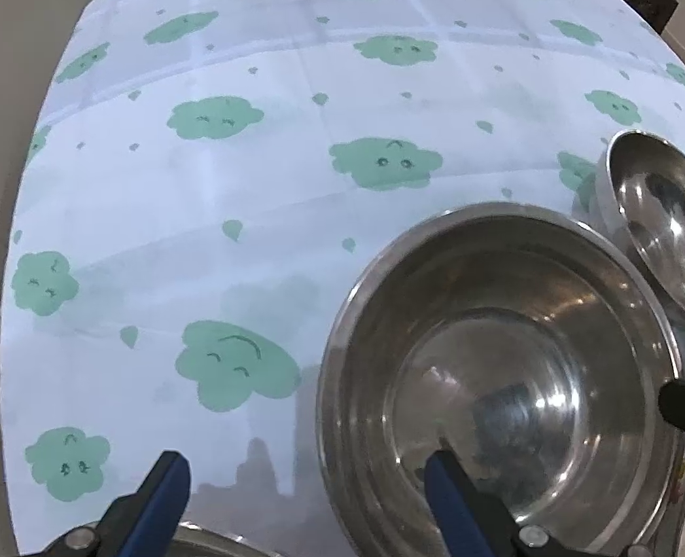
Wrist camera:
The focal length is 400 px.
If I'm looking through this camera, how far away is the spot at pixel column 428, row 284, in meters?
Estimated at 0.176 meters.
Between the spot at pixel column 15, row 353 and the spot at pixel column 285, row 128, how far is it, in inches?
approx 9.2 inches
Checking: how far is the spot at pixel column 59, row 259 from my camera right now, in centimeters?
Looks like 21.9 centimeters.
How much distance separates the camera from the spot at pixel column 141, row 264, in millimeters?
It's about 217 millimeters away.
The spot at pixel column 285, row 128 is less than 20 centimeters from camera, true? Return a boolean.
false
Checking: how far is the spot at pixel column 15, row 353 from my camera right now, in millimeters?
196 millimeters from the camera.
